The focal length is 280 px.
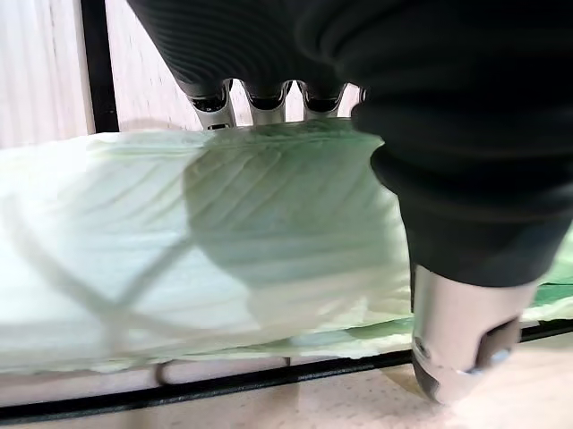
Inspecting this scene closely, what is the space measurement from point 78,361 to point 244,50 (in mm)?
98

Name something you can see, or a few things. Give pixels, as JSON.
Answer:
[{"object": "cabbage", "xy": [180, 241]}]

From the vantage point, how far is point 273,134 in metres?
0.093

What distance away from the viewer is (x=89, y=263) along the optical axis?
3.23 inches

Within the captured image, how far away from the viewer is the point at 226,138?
95 mm

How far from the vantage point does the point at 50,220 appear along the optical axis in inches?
3.36

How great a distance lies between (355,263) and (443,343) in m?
0.031

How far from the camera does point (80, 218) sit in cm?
8.6

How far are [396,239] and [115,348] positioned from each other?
9.0cm

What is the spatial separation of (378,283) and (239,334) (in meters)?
0.045

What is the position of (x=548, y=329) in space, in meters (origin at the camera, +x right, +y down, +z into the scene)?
(0.090, 0.034, 0.098)

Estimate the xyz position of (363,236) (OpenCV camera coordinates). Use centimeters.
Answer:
(2.3, 0.1, 8.9)

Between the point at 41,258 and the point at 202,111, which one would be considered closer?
the point at 41,258

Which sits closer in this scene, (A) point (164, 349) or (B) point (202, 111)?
(A) point (164, 349)

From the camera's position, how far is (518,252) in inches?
2.05

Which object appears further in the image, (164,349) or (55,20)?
(55,20)

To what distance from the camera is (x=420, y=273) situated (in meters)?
0.067

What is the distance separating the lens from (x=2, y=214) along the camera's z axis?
0.088m
